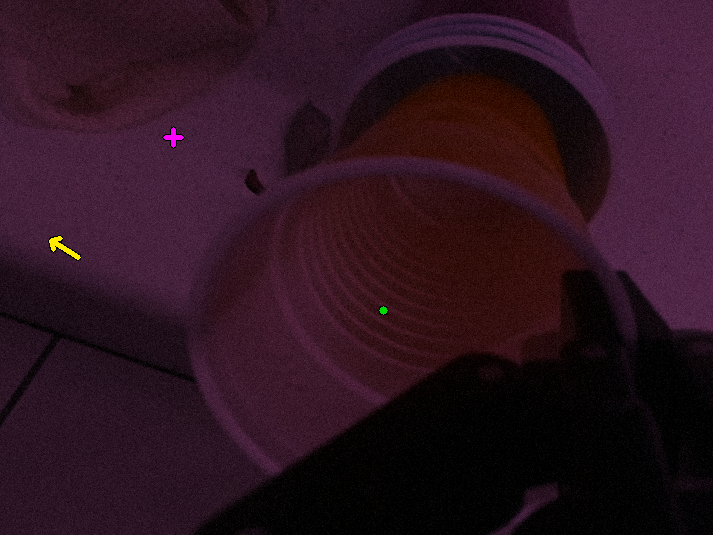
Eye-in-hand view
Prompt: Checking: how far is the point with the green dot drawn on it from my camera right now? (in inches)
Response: 8.4 in, roughly.

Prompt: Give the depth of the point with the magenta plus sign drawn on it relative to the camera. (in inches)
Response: Roughly 16.9 in.

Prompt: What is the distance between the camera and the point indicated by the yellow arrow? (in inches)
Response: 20.5 in.

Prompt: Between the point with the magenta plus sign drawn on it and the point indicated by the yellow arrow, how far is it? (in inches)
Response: ~5.6 in

